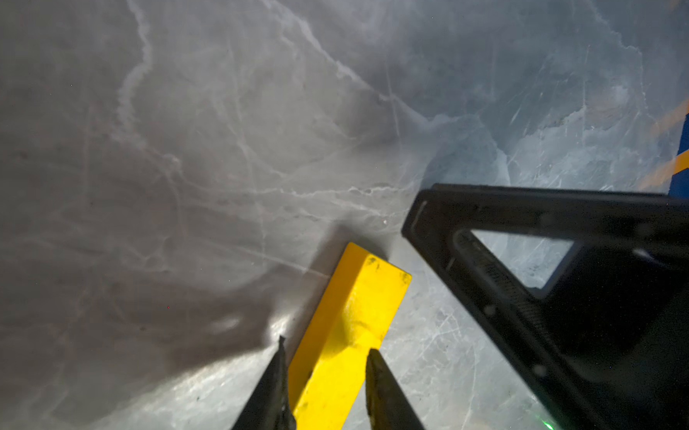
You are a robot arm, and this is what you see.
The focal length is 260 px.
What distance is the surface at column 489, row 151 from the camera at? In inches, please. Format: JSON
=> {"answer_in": 6}
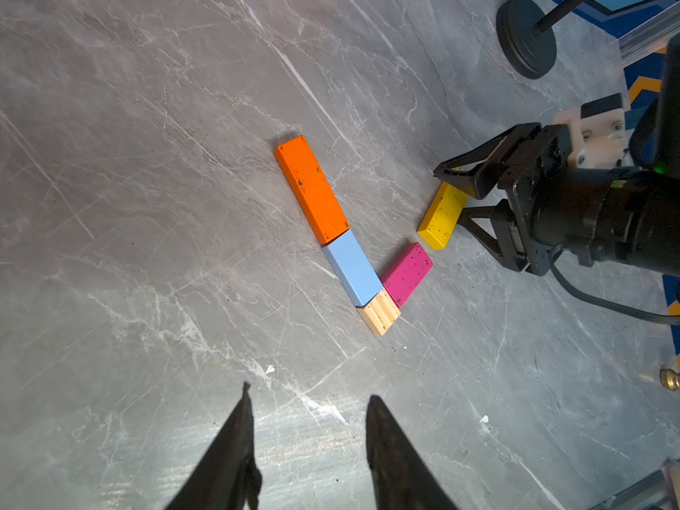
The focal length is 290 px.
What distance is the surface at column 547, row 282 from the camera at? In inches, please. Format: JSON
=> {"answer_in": 16}
